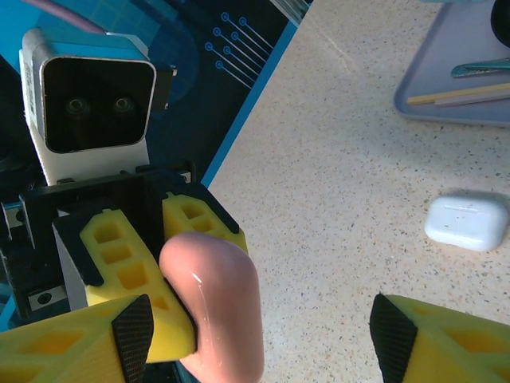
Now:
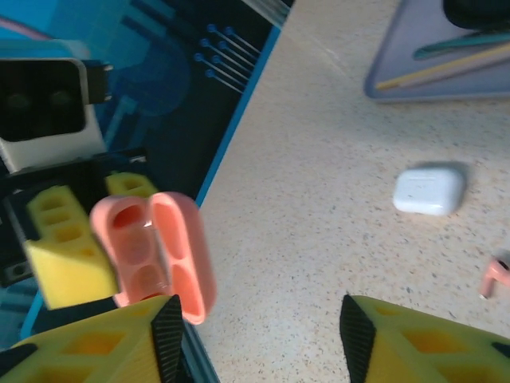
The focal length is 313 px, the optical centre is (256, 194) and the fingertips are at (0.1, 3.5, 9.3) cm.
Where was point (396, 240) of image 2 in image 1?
[424, 270]
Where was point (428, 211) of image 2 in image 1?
[465, 245]
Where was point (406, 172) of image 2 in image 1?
[441, 199]
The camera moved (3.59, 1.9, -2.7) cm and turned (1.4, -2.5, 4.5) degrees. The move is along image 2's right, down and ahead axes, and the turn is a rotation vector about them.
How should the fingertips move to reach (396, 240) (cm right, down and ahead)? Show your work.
Same point in image 1: (424, 270)
Lens distortion: small
Corrected for the turn = (424, 270) rotated by (-1.4, 2.5, -4.5) degrees = (449, 266)
Shift in x = 449 - 396 = 53 px
Pixels from centre = 449 - 256 = 193 px
Depth = (focal length * move right - pixels from centre * move ahead) / shift = (313 * 3.59 - 193 * (-2.7)) / 53 = (1123.67 - (-521.1)) / 53 = 1644.77 / 53 = 31.0 cm
Right of the camera ~ 14.0 cm
Down from the camera ~ 4.6 cm
Offset = (right, down, depth) - fingertips = (14.0, 4.6, 31.0) - (0.1, 3.5, 9.3) = (13.9, 1.1, 21.7) cm
Between the fingers? no
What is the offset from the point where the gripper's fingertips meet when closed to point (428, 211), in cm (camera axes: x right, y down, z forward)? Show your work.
Same point in image 1: (465, 245)
Lens distortion: small
Corrected for the turn = (465, 245) rotated by (-1.4, 2.5, -4.5) degrees = (490, 237)
Shift in x = 490 - 428 = 62 px
Pixels from centre = 490 - 256 = 234 px
Depth = (focal length * move right - pixels from centre * move ahead) / shift = (313 * 3.59 - 234 * (-2.7)) / 62 = (1123.67 - (-631.8)) / 62 = 1755.47 / 62 = 28.3 cm
Right of the camera ~ 15.8 cm
Down from the camera ~ 1.6 cm
Offset = (right, down, depth) - fingertips = (15.8, 1.6, 28.3) - (0.1, 3.5, 9.3) = (15.7, -1.9, 19.0) cm
Between the fingers? no
